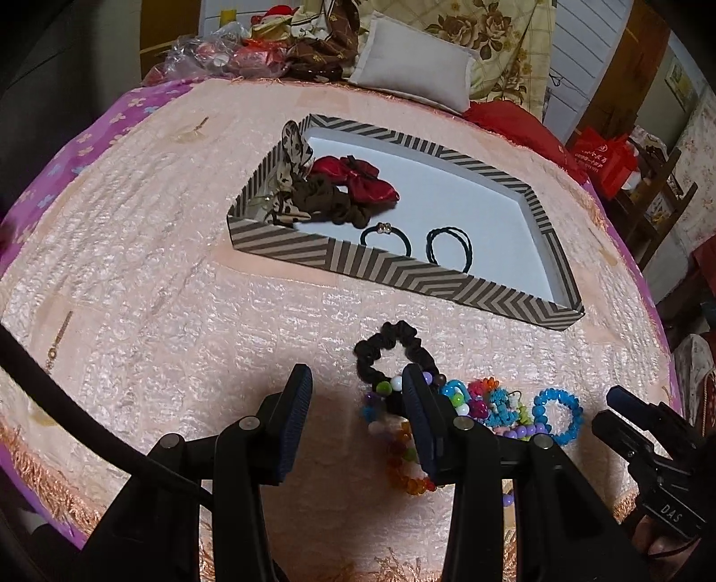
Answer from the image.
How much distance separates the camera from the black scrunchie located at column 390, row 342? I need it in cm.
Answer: The depth is 18.1 cm.
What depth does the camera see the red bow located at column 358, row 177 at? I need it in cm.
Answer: Estimated at 24.7 cm.
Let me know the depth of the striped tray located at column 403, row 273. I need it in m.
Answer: The striped tray located at column 403, row 273 sits about 0.196 m away.
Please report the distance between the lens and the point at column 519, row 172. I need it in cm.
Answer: Roughly 43.6 cm from the viewpoint.
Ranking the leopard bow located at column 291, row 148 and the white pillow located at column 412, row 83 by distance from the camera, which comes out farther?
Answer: The white pillow is the more distant one.
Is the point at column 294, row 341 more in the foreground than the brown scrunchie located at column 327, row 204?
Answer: yes
